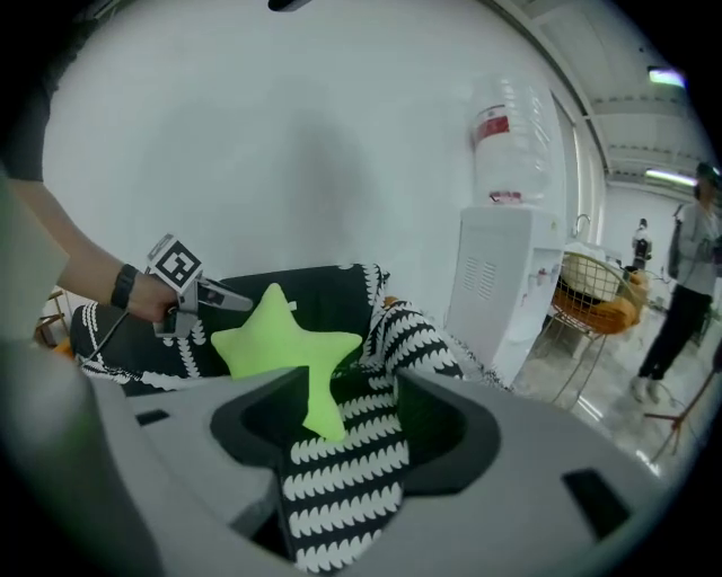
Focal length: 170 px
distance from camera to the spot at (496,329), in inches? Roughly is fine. Looks like 18 in.
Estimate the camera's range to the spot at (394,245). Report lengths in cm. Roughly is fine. Looks like 54 cm.
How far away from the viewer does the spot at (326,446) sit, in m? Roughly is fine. Around 0.26 m.
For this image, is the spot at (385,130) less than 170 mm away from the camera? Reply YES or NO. NO
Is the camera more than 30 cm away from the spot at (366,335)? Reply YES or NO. YES
